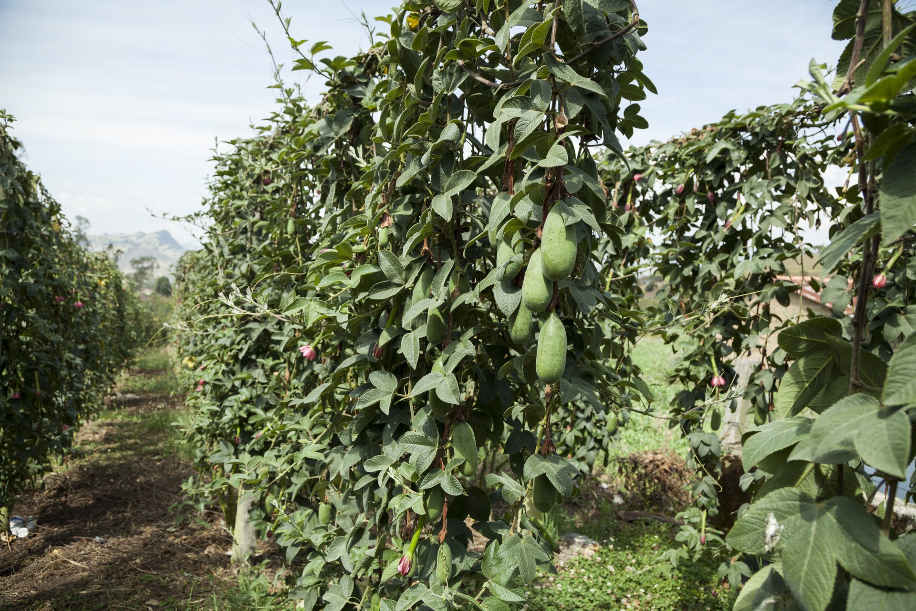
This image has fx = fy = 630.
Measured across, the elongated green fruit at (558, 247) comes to 4.5 cm.
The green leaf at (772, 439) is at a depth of 55.4 cm.
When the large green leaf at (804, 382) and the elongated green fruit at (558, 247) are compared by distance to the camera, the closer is the large green leaf.
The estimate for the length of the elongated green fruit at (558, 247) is 8.9 cm.
